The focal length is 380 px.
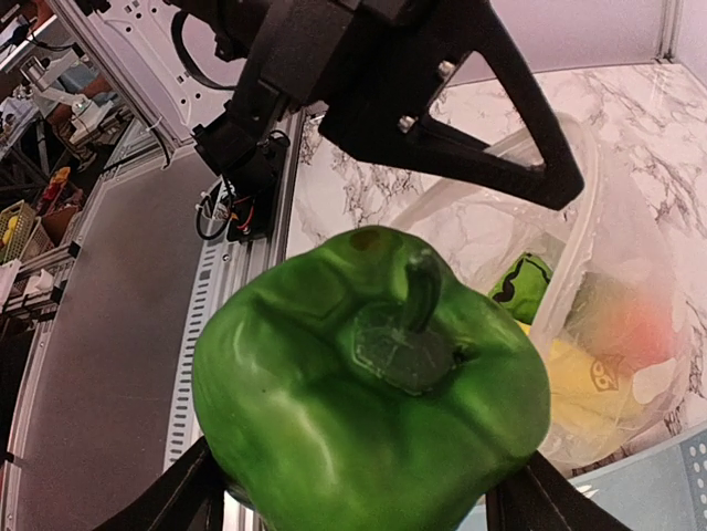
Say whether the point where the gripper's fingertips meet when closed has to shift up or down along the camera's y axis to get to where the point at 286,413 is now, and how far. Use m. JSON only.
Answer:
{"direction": "up", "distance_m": 0.026}

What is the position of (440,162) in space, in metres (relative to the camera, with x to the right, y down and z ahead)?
(0.031, -0.032, 0.118)

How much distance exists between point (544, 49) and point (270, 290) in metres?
0.70

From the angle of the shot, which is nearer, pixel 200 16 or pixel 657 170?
pixel 200 16

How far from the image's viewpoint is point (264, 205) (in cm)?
51.9

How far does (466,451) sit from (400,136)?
0.09 metres

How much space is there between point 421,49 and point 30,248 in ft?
5.17

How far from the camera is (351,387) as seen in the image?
0.07 metres

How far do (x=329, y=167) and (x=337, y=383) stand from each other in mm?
490

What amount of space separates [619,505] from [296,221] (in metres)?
0.47

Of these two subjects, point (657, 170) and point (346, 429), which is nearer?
point (346, 429)

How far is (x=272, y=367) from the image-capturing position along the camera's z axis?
6.5 cm

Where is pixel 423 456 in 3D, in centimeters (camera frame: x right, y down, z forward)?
(1.4, 3.4, 6.0)

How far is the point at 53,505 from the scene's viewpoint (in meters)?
0.37

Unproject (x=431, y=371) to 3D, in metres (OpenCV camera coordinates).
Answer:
(0.016, 0.020, 0.069)

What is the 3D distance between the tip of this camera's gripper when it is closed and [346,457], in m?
0.04

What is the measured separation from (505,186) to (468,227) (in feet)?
0.97

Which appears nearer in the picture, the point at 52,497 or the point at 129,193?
the point at 52,497

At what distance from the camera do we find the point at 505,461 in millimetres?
65

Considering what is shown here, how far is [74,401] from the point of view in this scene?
46.0cm

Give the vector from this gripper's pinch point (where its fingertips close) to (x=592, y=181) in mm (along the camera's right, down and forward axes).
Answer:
(82, -79, 13)

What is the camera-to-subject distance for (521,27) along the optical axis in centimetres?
51.0

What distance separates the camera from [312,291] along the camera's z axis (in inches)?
2.95

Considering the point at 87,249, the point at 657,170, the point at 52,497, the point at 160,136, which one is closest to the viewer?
the point at 657,170

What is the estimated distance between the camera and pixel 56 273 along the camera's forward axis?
65.9cm

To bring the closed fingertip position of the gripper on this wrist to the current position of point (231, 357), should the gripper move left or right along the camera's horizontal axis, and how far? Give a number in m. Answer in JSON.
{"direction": "left", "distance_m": 0.022}

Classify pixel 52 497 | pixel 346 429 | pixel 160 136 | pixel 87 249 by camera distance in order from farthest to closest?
pixel 160 136
pixel 87 249
pixel 52 497
pixel 346 429
